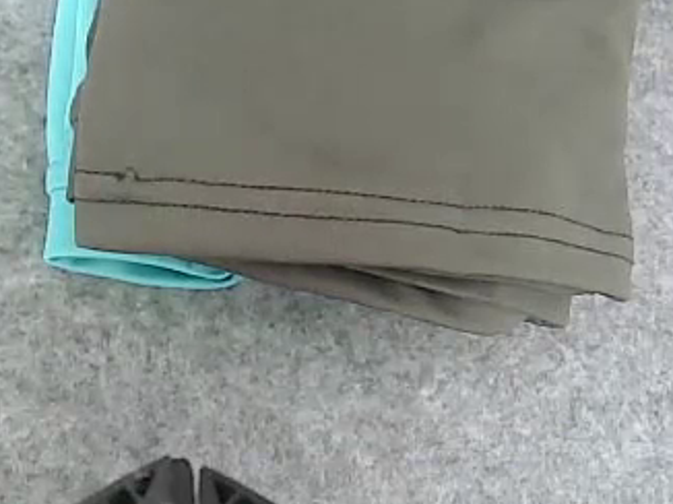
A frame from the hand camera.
1. camera to the folded dark brown shirt seen at column 366, row 27 distance pls
0.248 m
2. What's the additional depth of point column 527, row 337 compared with point column 515, row 255?
0.054 m
3. Is it more than 0.53 m from the camera to point column 112, row 50? (Y/N)
N
